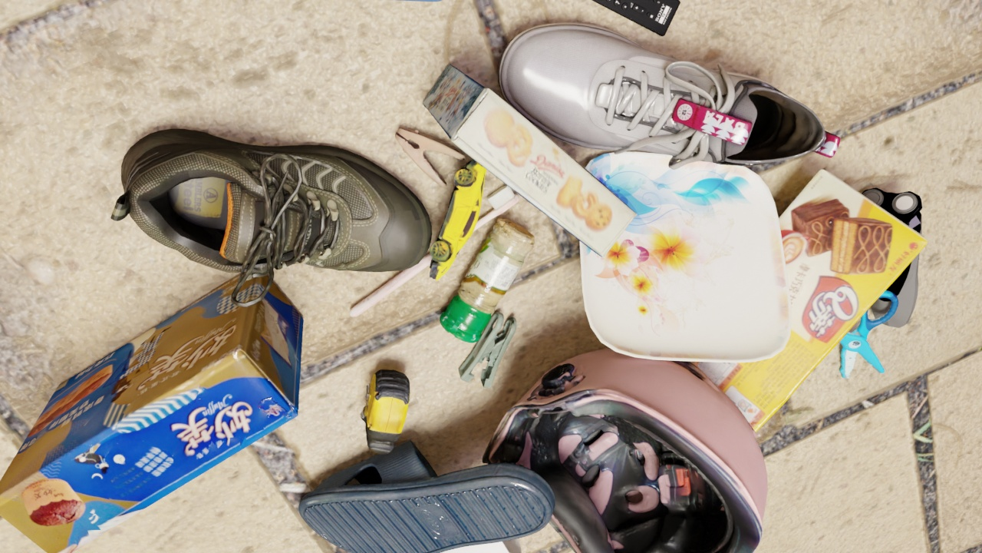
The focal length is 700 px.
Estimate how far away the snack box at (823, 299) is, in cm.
65.6
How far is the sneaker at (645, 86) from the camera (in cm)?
54.9
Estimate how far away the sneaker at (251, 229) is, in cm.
51.2
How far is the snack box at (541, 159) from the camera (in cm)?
53.0
